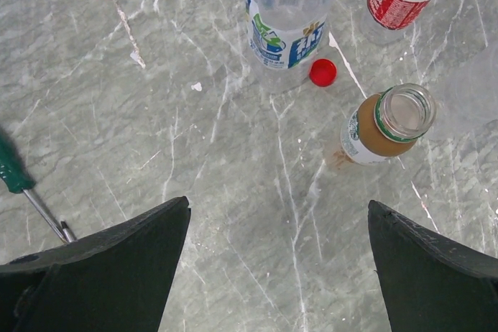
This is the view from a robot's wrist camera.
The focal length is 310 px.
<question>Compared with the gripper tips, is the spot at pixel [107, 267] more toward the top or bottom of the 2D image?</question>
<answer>Bottom.</answer>
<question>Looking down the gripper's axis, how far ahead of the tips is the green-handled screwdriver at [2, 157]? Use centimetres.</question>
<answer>12.5cm.</answer>
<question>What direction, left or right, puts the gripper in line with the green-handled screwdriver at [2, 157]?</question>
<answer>Left.</answer>
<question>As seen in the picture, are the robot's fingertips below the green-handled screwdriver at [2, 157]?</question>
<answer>Yes.</answer>
